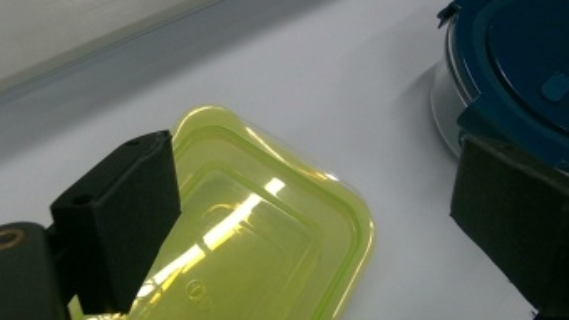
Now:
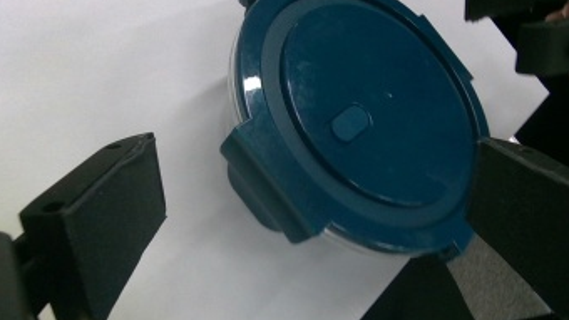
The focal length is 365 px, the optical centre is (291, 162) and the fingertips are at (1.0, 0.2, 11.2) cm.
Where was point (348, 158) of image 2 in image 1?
[560, 113]
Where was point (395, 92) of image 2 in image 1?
out of view
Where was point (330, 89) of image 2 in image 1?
[532, 64]
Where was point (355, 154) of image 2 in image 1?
[565, 110]
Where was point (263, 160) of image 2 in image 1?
[497, 121]
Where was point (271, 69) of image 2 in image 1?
[482, 58]
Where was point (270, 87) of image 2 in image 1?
[485, 71]
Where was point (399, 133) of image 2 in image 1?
out of view
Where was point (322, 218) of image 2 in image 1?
[552, 158]
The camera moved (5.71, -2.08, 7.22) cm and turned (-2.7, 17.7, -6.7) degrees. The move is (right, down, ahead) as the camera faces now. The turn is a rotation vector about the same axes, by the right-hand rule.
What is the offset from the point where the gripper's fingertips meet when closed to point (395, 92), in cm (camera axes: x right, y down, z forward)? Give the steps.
In image 1: out of view, so can't triangulate
Depth: about 18.0 cm
Right of the camera = (x - centre x) * depth / focal length = (395 - 291) * 18.0 / 365 = 5.1 cm
Down from the camera = (y - centre y) * depth / focal length = (92 - 162) * 18.0 / 365 = -3.5 cm
Offset = (right, down, depth) - fingertips = (5.1, -3.5, 18.0) - (1.0, 0.2, 11.2) = (4.1, -3.7, 6.8) cm
Is that point where the fingertips would close? no
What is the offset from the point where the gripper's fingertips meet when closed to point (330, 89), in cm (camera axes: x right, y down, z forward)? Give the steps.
In image 1: (532, 64)
Lens distortion: small
Corrected for the turn = (532, 64) rotated by (2.7, -17.7, 6.7) degrees = (405, 79)
Shift in x = 405 - 330 = 75 px
Pixels from centre = 405 - 291 = 114 px
Depth = (focal length * move right - pixels from centre * move ahead) / shift = (365 * 5.71 - 114 * 7.22) / 75 = (2084.15 - 823.08) / 75 = 1261.07 / 75 = 16.8 cm
Right of the camera = (x - centre x) * depth / focal length = (330 - 291) * 16.8 / 365 = 1.8 cm
Down from the camera = (y - centre y) * depth / focal length = (89 - 162) * 16.8 / 365 = -3.4 cm
Offset = (right, down, depth) - fingertips = (1.8, -3.4, 16.8) - (1.0, 0.2, 11.2) = (0.8, -3.6, 5.6) cm
Is that point where the fingertips would close? no
